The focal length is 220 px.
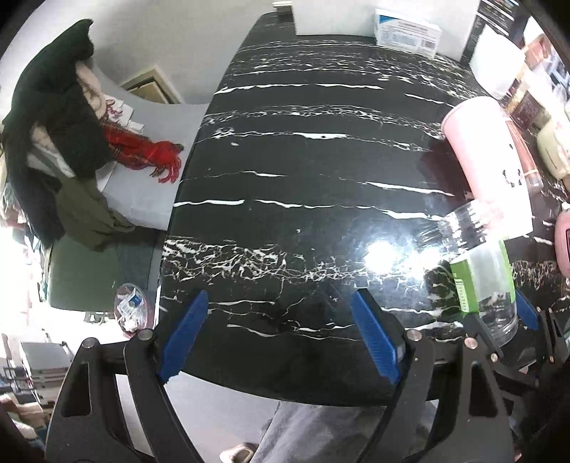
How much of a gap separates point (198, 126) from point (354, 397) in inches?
31.69

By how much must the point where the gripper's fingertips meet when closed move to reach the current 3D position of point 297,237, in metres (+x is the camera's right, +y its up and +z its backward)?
(0.015, 0.026, -0.071)

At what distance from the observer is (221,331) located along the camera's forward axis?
0.623ft

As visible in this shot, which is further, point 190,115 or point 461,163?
point 190,115

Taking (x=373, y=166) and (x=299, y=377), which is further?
(x=373, y=166)

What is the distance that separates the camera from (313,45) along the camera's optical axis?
28.8cm

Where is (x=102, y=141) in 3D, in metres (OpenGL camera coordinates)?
(-0.538, 0.261, -0.456)

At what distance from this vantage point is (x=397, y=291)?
0.172m

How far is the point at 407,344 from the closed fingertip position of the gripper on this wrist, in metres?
0.082

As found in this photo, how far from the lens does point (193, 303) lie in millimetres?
97

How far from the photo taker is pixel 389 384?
0.148 meters

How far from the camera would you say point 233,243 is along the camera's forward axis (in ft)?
0.693

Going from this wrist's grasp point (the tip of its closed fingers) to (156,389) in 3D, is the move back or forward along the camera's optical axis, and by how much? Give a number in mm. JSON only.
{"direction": "back", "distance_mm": 85}

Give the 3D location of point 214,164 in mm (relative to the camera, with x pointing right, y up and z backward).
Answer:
(-78, 75, -242)

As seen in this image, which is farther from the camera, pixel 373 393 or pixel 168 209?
pixel 168 209

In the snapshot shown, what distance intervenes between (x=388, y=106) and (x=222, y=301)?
300 mm

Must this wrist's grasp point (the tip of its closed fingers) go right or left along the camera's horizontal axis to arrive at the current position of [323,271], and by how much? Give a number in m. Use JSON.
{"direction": "right", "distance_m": 0.038}

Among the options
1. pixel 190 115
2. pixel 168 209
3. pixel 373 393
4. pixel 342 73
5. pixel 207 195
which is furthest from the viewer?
pixel 190 115

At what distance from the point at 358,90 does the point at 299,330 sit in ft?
0.969

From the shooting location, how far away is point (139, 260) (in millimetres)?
941

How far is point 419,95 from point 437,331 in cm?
30.1

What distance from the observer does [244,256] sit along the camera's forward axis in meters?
0.206

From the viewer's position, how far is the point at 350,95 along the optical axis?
240 mm

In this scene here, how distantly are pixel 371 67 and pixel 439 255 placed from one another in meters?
0.289

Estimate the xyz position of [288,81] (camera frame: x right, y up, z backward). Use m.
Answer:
(0.010, 0.211, -0.265)

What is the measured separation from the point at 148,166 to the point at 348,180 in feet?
2.261

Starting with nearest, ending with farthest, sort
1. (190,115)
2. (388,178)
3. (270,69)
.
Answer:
(388,178), (270,69), (190,115)
